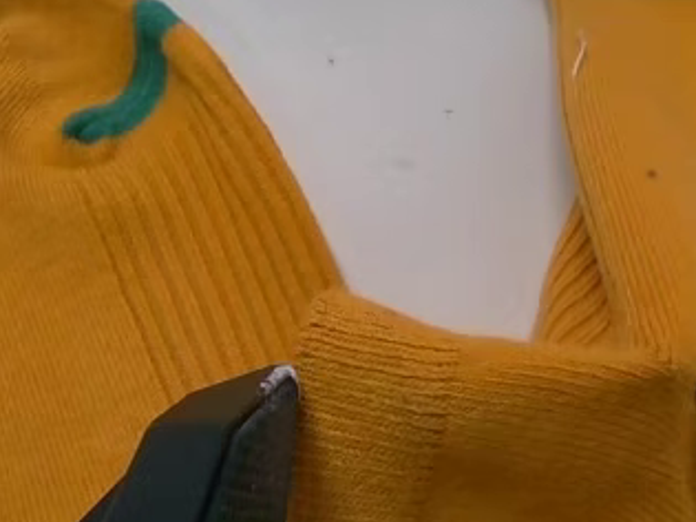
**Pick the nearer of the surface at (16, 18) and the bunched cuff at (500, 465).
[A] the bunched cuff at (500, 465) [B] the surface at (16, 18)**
[A] the bunched cuff at (500, 465)

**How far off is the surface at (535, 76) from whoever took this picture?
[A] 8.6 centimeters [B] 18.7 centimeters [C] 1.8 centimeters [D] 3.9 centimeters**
[B] 18.7 centimeters

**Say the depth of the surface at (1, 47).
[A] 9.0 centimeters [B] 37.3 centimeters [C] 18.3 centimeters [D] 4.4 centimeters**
[C] 18.3 centimeters

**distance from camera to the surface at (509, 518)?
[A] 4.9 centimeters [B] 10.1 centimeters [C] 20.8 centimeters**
[B] 10.1 centimeters

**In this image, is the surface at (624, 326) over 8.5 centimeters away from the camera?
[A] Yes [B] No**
[A] Yes

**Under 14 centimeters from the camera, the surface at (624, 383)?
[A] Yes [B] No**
[A] Yes

